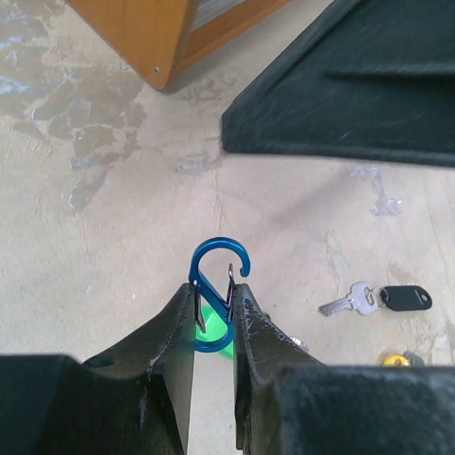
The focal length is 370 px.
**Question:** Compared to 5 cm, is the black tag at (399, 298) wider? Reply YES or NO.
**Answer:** NO

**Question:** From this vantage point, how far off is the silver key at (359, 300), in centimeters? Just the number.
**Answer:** 28.9

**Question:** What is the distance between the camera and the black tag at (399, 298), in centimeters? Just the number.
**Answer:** 29.8

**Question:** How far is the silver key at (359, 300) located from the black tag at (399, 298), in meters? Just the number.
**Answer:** 0.036

